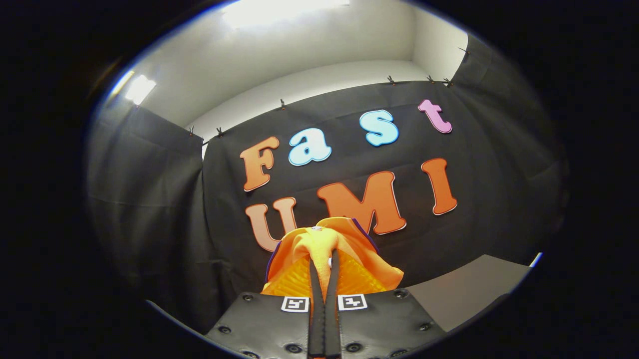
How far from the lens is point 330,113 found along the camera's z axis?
1.252 feet

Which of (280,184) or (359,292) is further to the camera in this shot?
(280,184)

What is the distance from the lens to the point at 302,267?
10.4 centimetres

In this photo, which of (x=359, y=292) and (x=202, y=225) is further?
(x=202, y=225)

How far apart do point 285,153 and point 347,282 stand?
361 millimetres

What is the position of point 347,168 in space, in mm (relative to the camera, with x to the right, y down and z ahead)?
(49, -42, 338)

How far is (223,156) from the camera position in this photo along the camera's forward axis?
1.413ft

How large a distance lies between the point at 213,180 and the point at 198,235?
0.668 feet

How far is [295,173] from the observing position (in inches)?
14.44

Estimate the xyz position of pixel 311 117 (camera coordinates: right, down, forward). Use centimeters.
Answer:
(-3.3, -20.3, 39.1)

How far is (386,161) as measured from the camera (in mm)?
323

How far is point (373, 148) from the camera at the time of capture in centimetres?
33.7

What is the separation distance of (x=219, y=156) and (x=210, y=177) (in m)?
0.08

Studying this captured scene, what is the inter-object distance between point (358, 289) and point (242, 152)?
1.522 ft

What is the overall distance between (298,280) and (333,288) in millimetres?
24

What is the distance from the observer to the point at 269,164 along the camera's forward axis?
390 millimetres

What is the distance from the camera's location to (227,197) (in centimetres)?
40.3

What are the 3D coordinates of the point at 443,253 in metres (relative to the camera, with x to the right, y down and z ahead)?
(0.248, 0.160, 0.245)

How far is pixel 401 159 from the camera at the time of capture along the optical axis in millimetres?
316

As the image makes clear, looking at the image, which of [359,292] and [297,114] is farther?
[297,114]

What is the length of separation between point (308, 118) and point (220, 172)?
31.4cm
